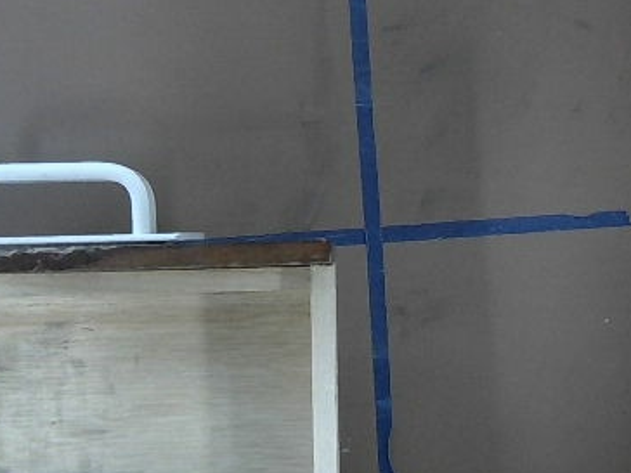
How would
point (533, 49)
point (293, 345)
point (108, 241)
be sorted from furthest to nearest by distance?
1. point (533, 49)
2. point (293, 345)
3. point (108, 241)

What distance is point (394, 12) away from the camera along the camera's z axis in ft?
1.519

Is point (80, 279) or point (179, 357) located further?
point (179, 357)

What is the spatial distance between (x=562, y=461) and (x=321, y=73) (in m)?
0.280

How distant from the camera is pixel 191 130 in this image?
0.477 metres

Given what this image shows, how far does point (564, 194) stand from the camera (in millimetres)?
471

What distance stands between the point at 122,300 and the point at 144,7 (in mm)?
186

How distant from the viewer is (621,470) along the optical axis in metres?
0.489

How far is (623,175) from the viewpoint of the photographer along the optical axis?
1.534 ft

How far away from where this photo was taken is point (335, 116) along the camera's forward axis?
0.472 meters

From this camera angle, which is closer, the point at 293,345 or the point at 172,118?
the point at 293,345

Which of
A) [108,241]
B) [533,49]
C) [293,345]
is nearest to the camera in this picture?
[108,241]

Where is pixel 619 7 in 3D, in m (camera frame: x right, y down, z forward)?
(0.178, -0.134, 0.456)

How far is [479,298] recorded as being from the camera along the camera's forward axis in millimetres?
480

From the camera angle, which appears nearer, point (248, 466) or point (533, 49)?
point (248, 466)

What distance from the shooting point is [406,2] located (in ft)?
1.515

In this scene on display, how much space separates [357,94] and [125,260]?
0.209m

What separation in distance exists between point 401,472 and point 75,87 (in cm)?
30.3

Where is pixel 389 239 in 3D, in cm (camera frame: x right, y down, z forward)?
(4.4, 0.2, 47.9)

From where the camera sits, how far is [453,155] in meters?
0.471

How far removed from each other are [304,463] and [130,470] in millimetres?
80

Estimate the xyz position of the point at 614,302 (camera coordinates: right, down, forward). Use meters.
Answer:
(0.182, 0.040, 0.477)

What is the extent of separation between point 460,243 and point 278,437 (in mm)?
171
